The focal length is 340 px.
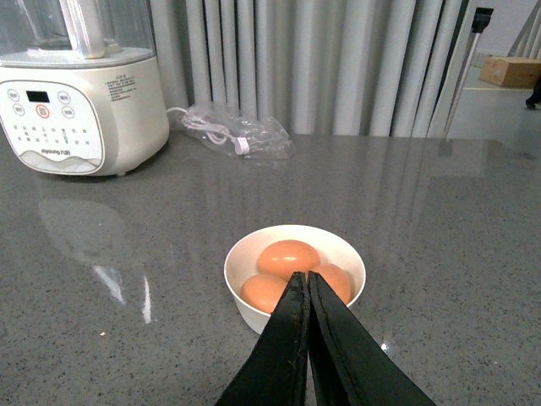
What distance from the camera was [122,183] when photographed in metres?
0.520

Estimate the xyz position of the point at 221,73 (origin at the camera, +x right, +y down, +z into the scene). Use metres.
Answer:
(-0.102, -0.273, 0.681)

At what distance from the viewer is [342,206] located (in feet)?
1.545

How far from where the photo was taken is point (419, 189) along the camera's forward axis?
1.708 ft

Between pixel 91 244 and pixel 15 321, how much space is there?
0.370 feet

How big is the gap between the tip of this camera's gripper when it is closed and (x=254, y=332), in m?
0.205

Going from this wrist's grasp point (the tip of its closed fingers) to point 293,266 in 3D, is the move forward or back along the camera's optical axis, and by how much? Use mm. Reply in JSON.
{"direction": "forward", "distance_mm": 200}

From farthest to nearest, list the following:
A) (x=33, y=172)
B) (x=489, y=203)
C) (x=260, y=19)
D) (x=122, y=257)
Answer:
(x=260, y=19) > (x=33, y=172) > (x=489, y=203) > (x=122, y=257)

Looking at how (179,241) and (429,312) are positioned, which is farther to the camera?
(179,241)

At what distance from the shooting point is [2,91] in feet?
1.473

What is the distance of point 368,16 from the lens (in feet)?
1.991

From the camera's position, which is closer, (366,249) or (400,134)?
(366,249)

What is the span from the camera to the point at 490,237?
1.354 feet

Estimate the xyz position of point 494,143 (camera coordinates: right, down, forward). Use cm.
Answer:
(47.0, -13.5, 70.2)

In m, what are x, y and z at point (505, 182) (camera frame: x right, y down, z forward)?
(0.384, -0.041, 0.545)

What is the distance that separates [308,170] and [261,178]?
8.5 cm

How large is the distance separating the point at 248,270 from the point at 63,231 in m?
0.253

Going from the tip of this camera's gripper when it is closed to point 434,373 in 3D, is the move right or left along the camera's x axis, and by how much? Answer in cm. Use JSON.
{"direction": "right", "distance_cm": 11.8}

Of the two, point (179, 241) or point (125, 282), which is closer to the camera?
point (125, 282)

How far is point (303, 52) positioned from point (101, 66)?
1.260 ft

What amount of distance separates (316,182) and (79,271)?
347mm

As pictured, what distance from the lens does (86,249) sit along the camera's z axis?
1.242ft

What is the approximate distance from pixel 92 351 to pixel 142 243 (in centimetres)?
14.5

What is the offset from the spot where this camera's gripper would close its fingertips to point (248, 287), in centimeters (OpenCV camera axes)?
(-2.7, 4.3, 17.7)

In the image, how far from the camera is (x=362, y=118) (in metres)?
0.746

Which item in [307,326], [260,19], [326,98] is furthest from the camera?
[326,98]

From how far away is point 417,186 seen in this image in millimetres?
529
